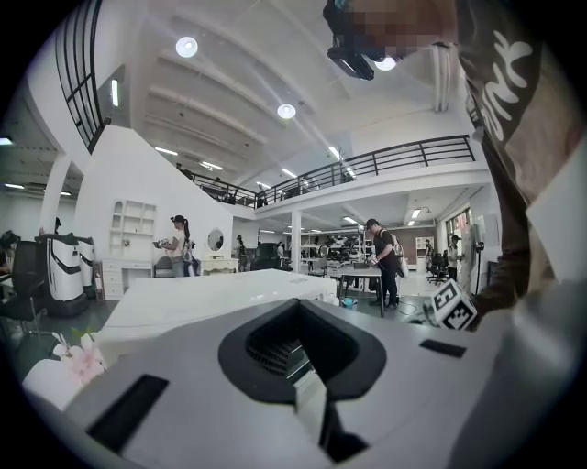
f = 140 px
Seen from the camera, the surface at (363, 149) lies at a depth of 138.3in.
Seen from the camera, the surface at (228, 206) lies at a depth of 196.3in.
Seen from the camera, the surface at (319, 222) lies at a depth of 224.0in.
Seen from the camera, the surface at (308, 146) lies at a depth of 202.8in.
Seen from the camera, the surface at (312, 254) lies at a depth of 184.6in.
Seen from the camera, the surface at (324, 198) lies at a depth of 157.6in.
